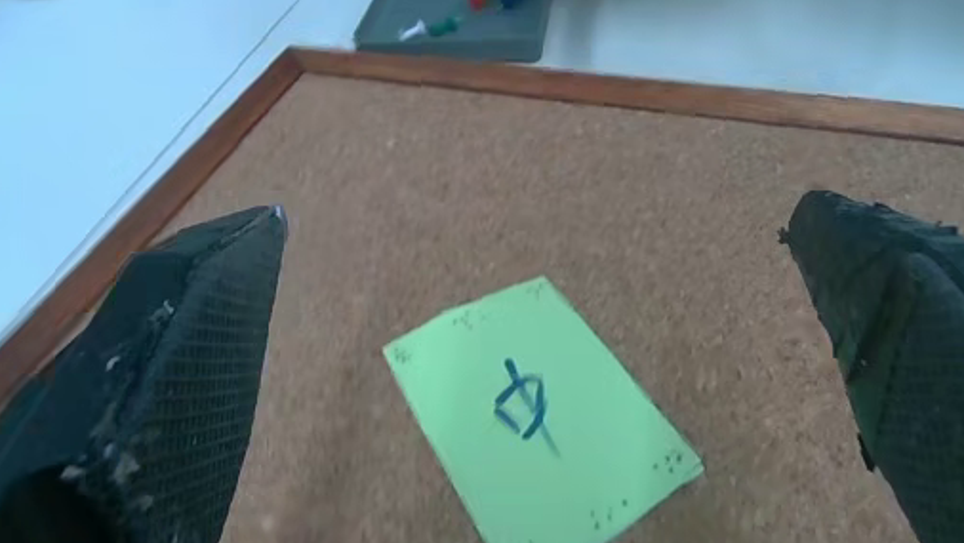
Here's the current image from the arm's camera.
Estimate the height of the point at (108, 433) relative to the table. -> Its height is 12.7 centimetres.
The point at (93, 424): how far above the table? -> It's 12.8 centimetres up.
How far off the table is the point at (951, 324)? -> Its height is 11.6 centimetres.
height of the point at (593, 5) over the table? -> Its height is 0.0 centimetres.
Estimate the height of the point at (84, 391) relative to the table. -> Its height is 12.7 centimetres.
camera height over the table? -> It's 17.5 centimetres up.
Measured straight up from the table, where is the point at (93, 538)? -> Its height is 12.1 centimetres.
